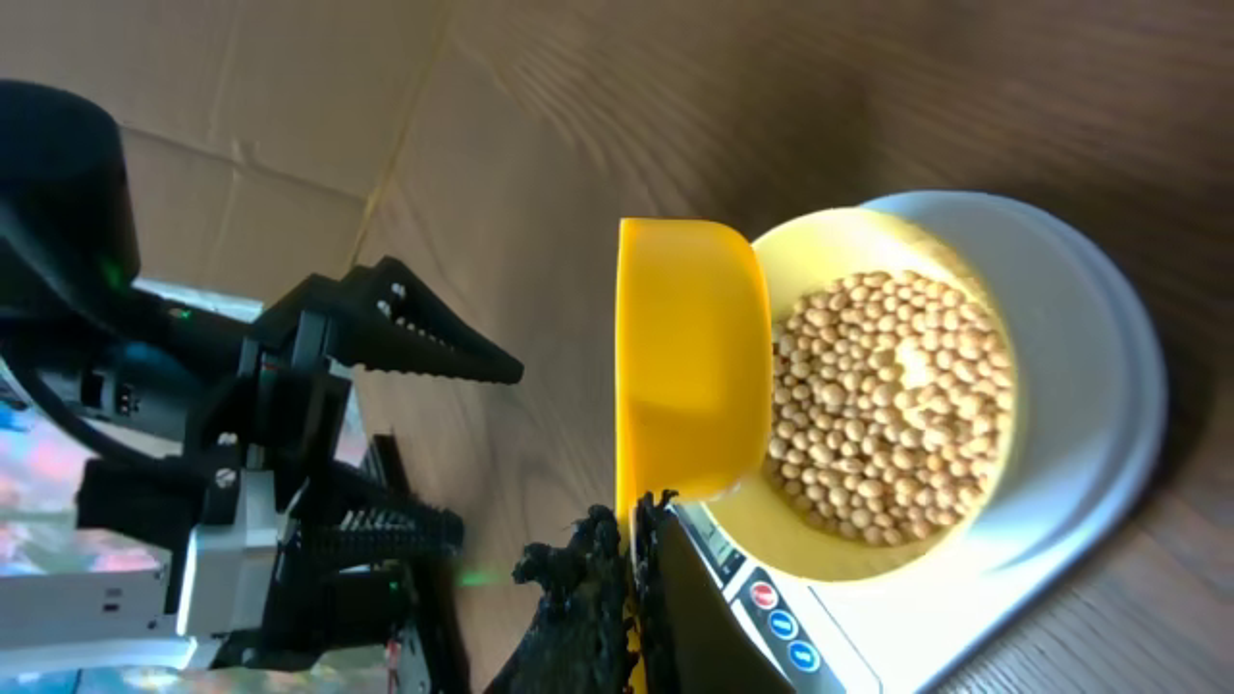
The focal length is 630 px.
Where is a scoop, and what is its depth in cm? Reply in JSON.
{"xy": [685, 367], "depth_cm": 12.0}
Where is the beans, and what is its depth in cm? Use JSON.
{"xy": [887, 405], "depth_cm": 21.1}
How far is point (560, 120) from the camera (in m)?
0.523
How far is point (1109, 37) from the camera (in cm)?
22.4
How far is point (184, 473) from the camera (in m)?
0.195
